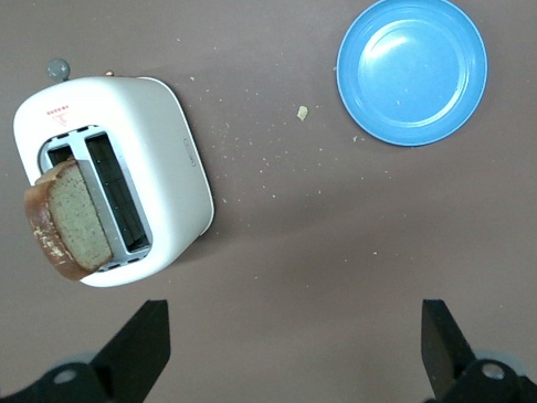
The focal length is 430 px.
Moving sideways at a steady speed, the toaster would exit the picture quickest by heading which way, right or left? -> left
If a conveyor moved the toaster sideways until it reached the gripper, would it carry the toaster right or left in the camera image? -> right
